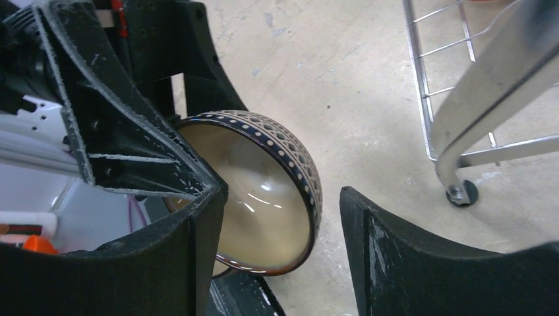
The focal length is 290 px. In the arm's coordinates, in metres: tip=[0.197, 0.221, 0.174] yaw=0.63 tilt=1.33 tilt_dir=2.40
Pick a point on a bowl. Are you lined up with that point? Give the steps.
Bowl: pixel (284, 201)
Where the gripper would land if it went straight down: (389, 227)
Offset right in the image: about -0.019 m
Offset up in the image: about 0.003 m
Image right, in the arm's axes = (cos(yaw), sin(yaw)) = (cos(0.63), sin(0.63)) = (0.808, 0.589)
Image up, in the arm's axes = (-sin(yaw), cos(yaw)) = (-0.589, 0.808)
Move = offset right * image right + offset up * image up = -0.019 * (0.808, 0.589) + 0.003 * (-0.589, 0.808) = (-0.017, -0.009) m
New position = tip + move = (0.197, 0.221) + (-0.017, -0.009) = (0.180, 0.212) m
Distance to move = sqrt((-0.017)^2 + (-0.009)^2) = 0.019 m
Lined up (within 0.02 m)? 0.019 < 0.02, so yes
